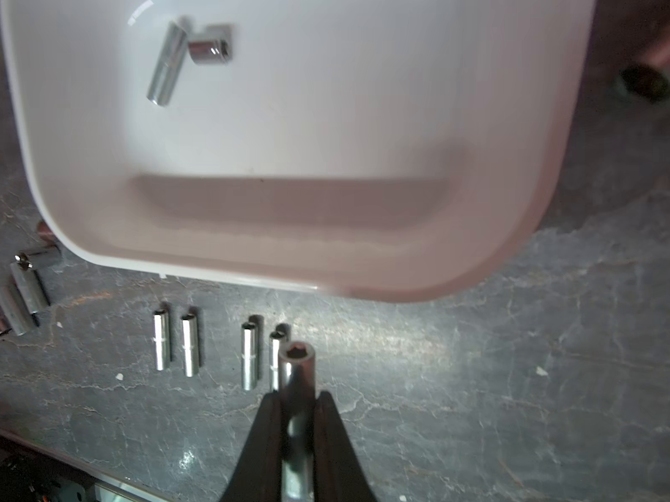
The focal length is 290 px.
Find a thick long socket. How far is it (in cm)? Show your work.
Location: (161, 315)
Edge pixels: (160, 309), (163, 369)
Size in the image = √((163 - 160)² + (369 - 309)²) = 60 px
Physical size ≈ 4.9 cm
Depth = focal length · physical size / size in the image = 290 · 4.9 / 60 = 23.7 cm
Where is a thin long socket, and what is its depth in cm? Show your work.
Location: (189, 319)
Edge pixels: (188, 314), (192, 376)
Size in the image = √((192 - 188)² + (376 - 314)²) = 62 px
Physical size ≈ 4.9 cm
Depth = focal length · physical size / size in the image = 290 · 4.9 / 62 = 22.9 cm
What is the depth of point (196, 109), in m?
0.189
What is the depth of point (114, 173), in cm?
19.9
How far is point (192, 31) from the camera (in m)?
0.178
